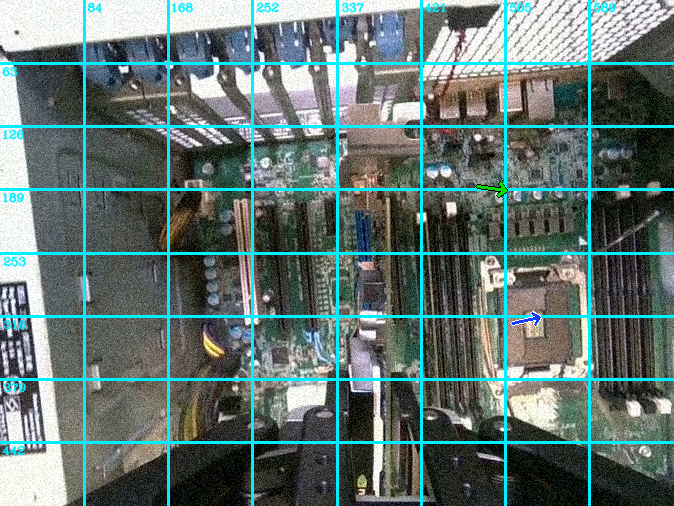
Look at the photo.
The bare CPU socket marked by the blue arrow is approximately 5 centimetres in width.
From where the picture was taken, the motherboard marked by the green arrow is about 29 centimetres away.
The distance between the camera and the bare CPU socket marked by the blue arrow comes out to 29 centimetres.
